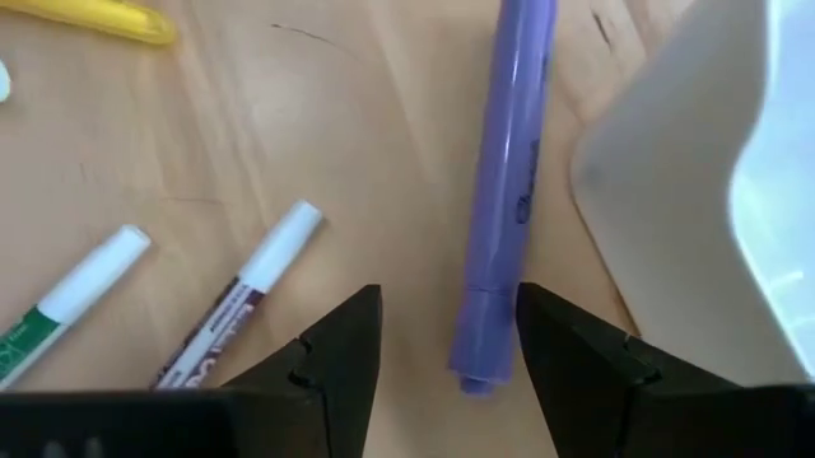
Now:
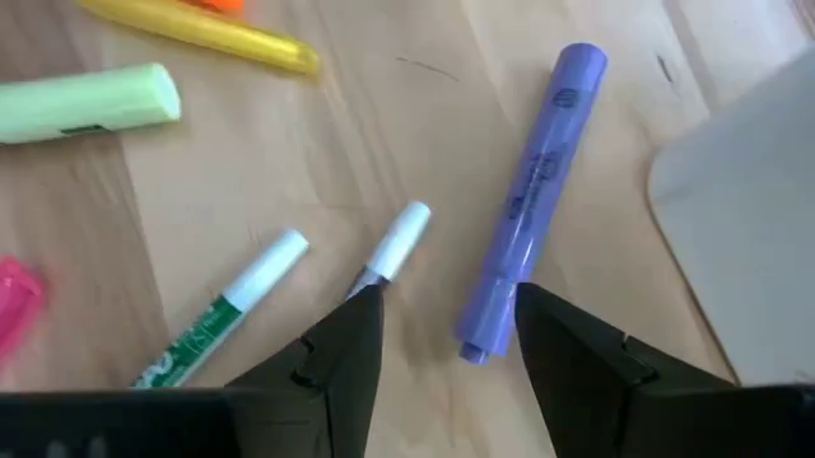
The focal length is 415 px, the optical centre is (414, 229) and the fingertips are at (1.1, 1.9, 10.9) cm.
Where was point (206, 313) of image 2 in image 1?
[15, 325]
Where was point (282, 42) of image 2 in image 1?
[128, 10]
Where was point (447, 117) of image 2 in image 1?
[329, 94]
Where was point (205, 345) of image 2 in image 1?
[13, 362]
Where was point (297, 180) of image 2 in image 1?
[142, 167]
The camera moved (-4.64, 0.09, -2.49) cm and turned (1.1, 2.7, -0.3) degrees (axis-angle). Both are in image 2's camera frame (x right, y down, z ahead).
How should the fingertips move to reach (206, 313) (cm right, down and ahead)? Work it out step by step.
Match in image 1: (15, 325)
Lens distortion: small
With the camera's turn undone = (15, 325) rotated by (-1.1, -2.7, 0.3) degrees = (-27, 336)
Disparity in x = -27 - 206 = -233 px
Pixels from centre = -27 - 414 = -441 px
Depth = (focal length × move right - pixels from centre × move ahead) / disparity = (415 × (-4.64) - (-441) × (-2.49)) / (-233) = (-1925.6 - 1098.09) / (-233) = -3023.69 / (-233) = 13.0 cm
Right of the camera = (x - centre x) × depth / focal length = (206 - 414) × 13.0 / 415 = -6.5 cm
Down from the camera = (y - centre y) × depth / focal length = (313 - 229) × 13.0 / 415 = 2.6 cm
From the fingertips = (right, down, depth) - fingertips = (-6.5, 2.6, 13.0) - (1.1, 1.9, 10.9) = (-7.6, 0.7, 2.1) cm
Between the fingers? no
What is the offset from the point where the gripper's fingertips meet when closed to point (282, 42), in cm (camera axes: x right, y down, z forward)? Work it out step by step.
Match in image 1: (128, 10)
Lens distortion: small
With the camera's turn undone = (128, 10) rotated by (-1.1, -2.7, 0.3) degrees = (102, 11)
Disparity in x = 102 - 282 = -180 px
Pixels from centre = 102 - 414 = -312 px
Depth = (focal length × move right - pixels from centre × move ahead) / disparity = (415 × (-4.64) - (-312) × (-2.49)) / (-180) = (-1925.6 - 776.88) / (-180) = -2702.48 / (-180) = 15.0 cm
Right of the camera = (x - centre x) × depth / focal length = (282 - 414) × 15.0 / 415 = -4.8 cm
Down from the camera = (y - centre y) × depth / focal length = (42 - 229) × 15.0 / 415 = -6.8 cm
From the fingertips = (right, down, depth) - fingertips = (-4.8, -6.8, 15.0) - (1.1, 1.9, 10.9) = (-5.9, -8.7, 4.1) cm
Between the fingers? no
